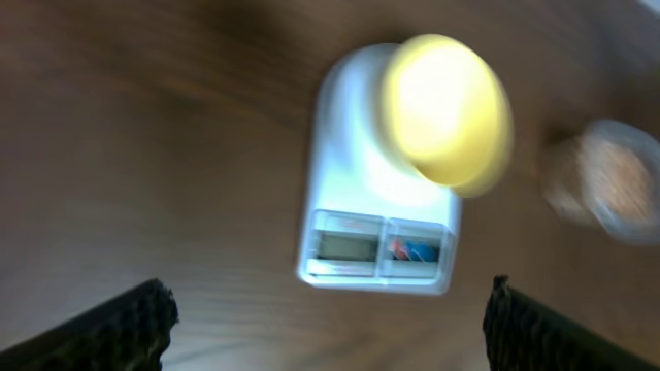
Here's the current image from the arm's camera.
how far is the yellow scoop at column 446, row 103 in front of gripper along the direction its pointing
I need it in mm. 239 millimeters forward.
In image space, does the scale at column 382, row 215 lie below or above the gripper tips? In the photo, the scale at column 382, row 215 is above the gripper tips.
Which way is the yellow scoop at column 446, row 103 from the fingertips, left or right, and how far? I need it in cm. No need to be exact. About 10 centimeters right.
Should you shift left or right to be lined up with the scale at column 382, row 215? My answer: right.
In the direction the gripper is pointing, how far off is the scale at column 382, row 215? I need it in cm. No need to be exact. 19 centimeters from the fingertips.
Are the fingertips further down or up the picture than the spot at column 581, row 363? The fingertips are further up in the picture.
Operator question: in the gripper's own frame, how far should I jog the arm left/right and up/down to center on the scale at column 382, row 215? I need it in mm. Move the gripper 44 millimeters right and 84 millimeters down.
